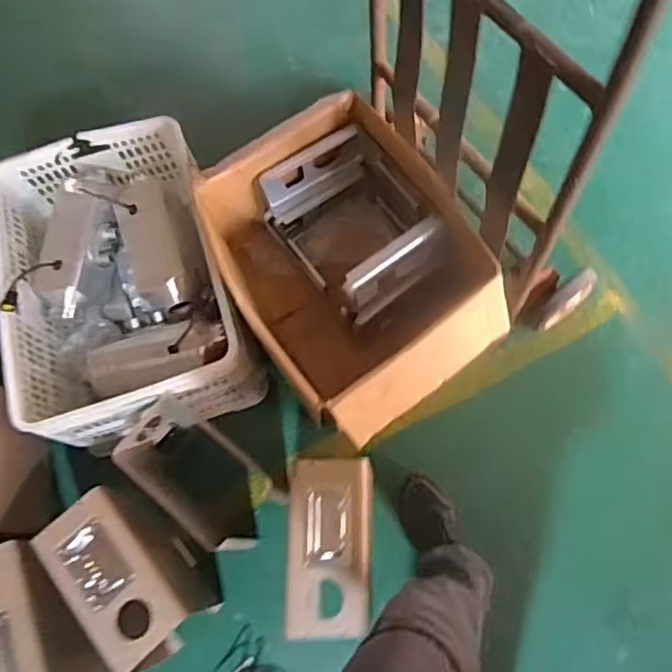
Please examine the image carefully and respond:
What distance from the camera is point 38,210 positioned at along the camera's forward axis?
1.43 m

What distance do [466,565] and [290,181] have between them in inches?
33.94

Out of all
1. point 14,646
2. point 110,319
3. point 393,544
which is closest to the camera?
point 14,646

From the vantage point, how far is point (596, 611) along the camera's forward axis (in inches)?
53.11

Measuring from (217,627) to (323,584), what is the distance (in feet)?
1.09

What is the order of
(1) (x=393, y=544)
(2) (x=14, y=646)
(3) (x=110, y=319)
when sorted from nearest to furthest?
(2) (x=14, y=646)
(1) (x=393, y=544)
(3) (x=110, y=319)

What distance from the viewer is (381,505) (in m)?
1.35

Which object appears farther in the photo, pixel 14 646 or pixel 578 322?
pixel 578 322

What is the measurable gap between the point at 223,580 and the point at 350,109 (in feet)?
3.32

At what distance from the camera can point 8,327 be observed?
126.0 cm

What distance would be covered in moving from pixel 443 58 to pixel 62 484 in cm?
118.9

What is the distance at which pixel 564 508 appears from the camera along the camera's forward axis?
1.40 meters

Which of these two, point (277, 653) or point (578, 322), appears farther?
point (578, 322)

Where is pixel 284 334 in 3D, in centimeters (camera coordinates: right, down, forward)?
(-11.5, -1.3, 149.0)

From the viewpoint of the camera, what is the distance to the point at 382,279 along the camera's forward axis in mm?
1288

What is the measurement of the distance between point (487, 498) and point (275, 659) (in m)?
0.57

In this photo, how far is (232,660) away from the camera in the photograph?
4.345 ft

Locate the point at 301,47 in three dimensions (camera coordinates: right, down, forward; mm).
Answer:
(-110, -922, 1943)

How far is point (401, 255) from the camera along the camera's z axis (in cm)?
130.7

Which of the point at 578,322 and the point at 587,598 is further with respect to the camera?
the point at 578,322

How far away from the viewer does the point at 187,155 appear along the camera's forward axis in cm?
137.1

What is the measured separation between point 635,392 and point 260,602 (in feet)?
3.08

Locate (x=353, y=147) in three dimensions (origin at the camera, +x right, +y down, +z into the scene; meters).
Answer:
(0.042, -0.435, 1.412)
